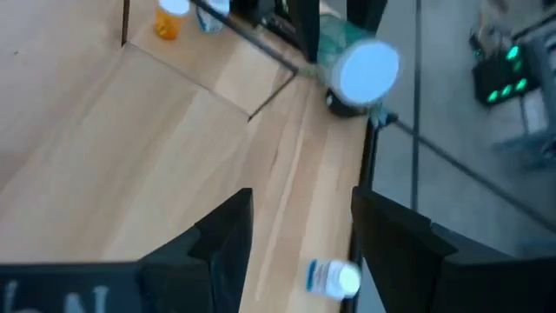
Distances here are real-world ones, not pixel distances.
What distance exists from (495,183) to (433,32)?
1526 millimetres

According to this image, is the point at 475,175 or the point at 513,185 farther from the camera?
the point at 513,185

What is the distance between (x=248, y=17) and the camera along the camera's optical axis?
1.798 ft

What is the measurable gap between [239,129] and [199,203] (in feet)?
0.413

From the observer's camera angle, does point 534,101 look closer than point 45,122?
No

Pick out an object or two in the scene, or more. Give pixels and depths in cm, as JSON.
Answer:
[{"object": "white bottle", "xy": [334, 278], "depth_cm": 39.8}]

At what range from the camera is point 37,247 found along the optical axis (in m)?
0.274

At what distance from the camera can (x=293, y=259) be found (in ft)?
1.487

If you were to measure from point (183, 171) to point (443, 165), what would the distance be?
2.406 m

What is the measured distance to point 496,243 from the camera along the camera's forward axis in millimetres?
2314

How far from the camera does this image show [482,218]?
231.9cm

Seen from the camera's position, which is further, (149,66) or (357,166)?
(357,166)

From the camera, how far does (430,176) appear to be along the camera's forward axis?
2.151 metres

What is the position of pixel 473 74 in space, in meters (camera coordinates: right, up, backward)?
(1.933, 0.794, -2.779)

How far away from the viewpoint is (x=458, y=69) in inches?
109.12

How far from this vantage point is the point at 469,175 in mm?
2405

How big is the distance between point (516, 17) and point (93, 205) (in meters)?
3.992

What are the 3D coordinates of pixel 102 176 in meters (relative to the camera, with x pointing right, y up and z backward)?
(-0.198, -0.024, -0.319)
